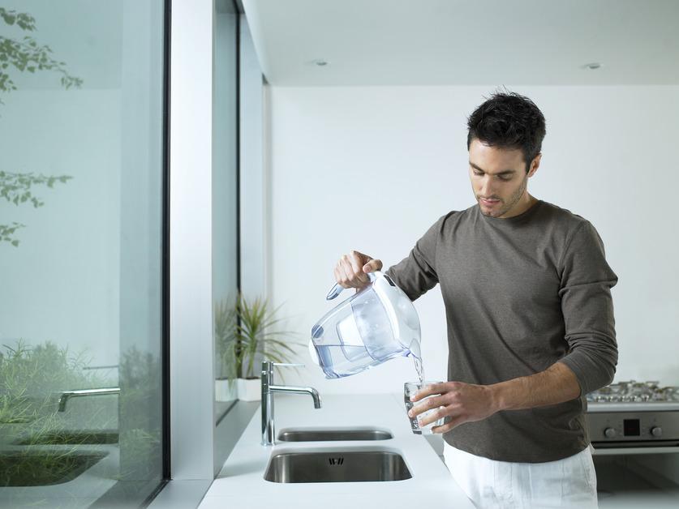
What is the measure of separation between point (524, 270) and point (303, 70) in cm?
179

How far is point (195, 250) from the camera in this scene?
1.58m

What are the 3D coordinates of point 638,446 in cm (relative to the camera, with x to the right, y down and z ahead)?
(121, 78, 255)

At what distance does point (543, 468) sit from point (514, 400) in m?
0.39

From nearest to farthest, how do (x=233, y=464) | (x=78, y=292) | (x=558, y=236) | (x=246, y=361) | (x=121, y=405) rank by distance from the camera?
(x=78, y=292) < (x=121, y=405) < (x=558, y=236) < (x=233, y=464) < (x=246, y=361)

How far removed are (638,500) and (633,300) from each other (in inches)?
39.8

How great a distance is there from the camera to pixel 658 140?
10.6 feet

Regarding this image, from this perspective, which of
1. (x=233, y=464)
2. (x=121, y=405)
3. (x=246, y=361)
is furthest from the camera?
(x=246, y=361)

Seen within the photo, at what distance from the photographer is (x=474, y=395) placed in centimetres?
117

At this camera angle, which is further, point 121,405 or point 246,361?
point 246,361

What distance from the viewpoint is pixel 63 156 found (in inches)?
37.4

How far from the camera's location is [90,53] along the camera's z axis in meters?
1.06

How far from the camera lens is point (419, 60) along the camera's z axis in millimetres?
2807

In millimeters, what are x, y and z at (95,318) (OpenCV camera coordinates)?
(-418, 109, 1082)

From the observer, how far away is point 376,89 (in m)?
3.21

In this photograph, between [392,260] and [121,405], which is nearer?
[121,405]

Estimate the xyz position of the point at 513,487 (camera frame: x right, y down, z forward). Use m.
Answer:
(0.42, 0.56, 1.51)

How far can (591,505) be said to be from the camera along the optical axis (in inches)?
59.4

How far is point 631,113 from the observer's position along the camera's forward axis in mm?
3236

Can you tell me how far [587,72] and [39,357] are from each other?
2843 mm

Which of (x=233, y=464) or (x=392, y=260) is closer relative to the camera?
(x=233, y=464)

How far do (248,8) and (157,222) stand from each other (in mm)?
1118

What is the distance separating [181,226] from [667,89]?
2.77m
